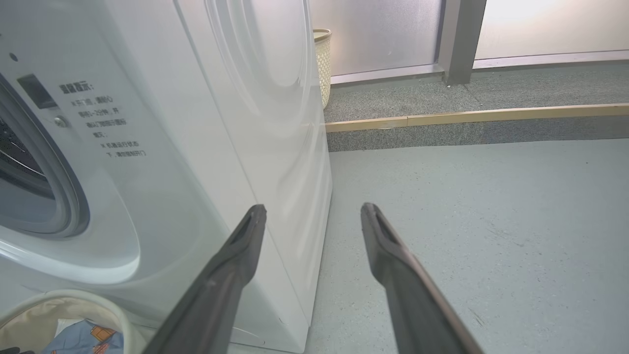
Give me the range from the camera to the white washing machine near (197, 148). Somewhere near 6.2 inches.
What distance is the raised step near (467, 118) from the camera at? Looks like 30.3 inches.
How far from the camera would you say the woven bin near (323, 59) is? It's roughly 30.6 inches from the lens.
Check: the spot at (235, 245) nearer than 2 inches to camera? No.
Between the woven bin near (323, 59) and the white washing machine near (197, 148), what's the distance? Estimated: 28.5 inches.
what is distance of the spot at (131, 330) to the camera Somewhere near 11.9 inches.
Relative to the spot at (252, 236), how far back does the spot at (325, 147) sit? 21.2 inches.
